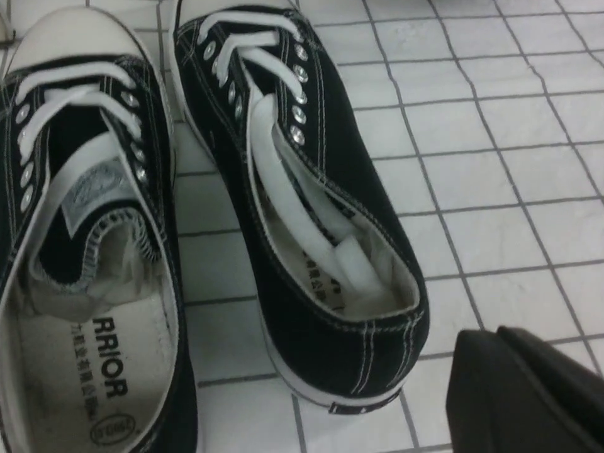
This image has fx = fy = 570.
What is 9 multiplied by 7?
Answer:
It's 63.
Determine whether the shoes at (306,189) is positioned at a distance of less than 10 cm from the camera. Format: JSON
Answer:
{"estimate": false}
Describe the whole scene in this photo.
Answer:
Two black canvas sneakers with white laces and white toe caps sit on a floor of white square tiles with dark grout lines. The left one is cut off by the edge of the picture and has printed lettering on its insole, while the right one has a white strip lying inside it. A dark, blurry shape fills the bottom right corner.
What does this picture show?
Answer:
It shows a pair of black and white lace-up sneakers on a white tiled floor.
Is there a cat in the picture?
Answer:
No, there isn't.
